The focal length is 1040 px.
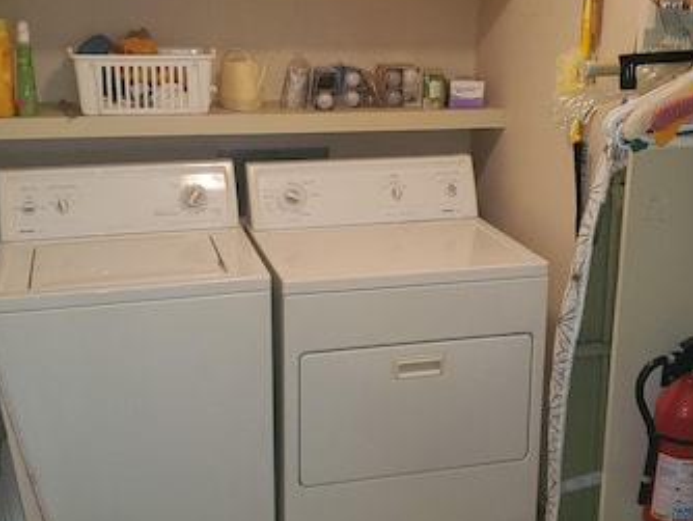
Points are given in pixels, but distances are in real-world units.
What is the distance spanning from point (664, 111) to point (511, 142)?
1448 mm

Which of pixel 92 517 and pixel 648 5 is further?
pixel 92 517

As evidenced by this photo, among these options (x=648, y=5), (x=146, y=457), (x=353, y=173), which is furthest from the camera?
(x=353, y=173)

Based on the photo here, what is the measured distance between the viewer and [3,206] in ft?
9.04

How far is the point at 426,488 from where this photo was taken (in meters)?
2.68

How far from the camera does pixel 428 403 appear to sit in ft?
8.58

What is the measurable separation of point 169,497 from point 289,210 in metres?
0.84

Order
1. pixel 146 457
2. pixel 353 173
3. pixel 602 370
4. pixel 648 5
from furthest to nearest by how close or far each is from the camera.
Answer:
pixel 353 173
pixel 146 457
pixel 602 370
pixel 648 5

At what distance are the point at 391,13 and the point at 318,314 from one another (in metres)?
1.15

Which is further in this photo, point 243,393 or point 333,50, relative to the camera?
point 333,50

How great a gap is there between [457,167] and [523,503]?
3.21 ft

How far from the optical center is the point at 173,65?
2823mm

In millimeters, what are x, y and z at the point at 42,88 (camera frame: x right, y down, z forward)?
(-867, -493, 2996)

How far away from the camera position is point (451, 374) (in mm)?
2605

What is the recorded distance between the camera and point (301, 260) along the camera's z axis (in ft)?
8.61

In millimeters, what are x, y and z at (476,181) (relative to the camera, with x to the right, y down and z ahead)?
(417, -254, 3320)

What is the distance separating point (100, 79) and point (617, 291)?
1548 mm

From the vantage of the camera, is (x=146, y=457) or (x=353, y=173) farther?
(x=353, y=173)

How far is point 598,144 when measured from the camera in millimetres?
2381

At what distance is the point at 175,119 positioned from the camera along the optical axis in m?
2.83

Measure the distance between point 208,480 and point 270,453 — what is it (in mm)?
163

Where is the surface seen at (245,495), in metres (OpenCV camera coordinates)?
(-0.25, 0.58, 2.61)

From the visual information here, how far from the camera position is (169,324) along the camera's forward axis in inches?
96.1
